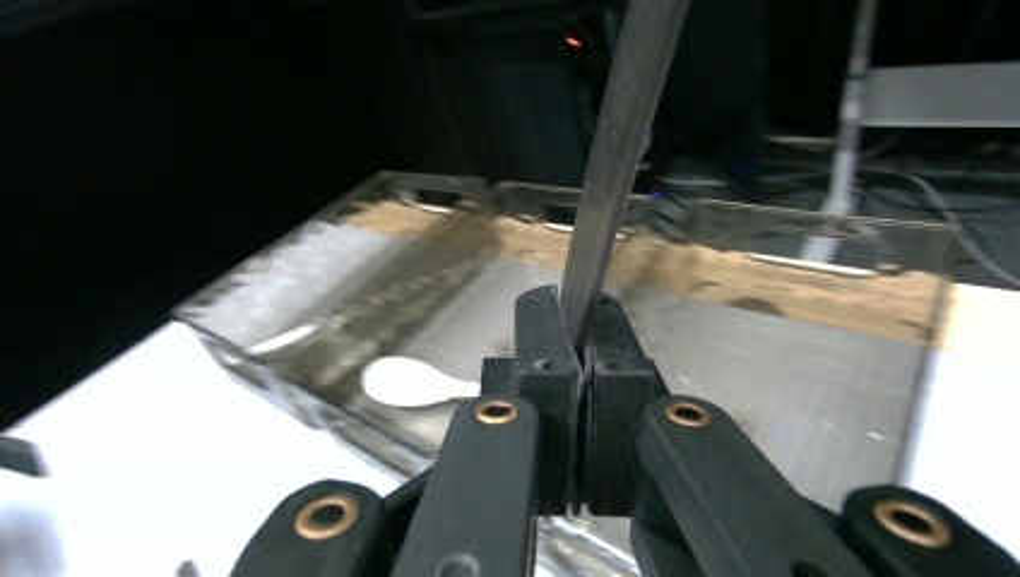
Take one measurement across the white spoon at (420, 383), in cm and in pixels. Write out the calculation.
Real span: about 3.5 cm
Edges: (420, 361), (420, 405)
Apparent span = 405 - 361 = 44 px
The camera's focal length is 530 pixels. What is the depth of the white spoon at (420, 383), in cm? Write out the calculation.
Depth = focal length * real span / apparent span = 530 * 3.5 / 44 = 42.2 cm
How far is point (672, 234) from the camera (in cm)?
36.8
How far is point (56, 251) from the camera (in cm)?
75.5
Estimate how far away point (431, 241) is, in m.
0.449
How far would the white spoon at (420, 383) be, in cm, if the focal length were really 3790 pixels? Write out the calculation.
Depth = focal length * real span / apparent span = 3790 * 3.5 / 44 = 301.5 cm
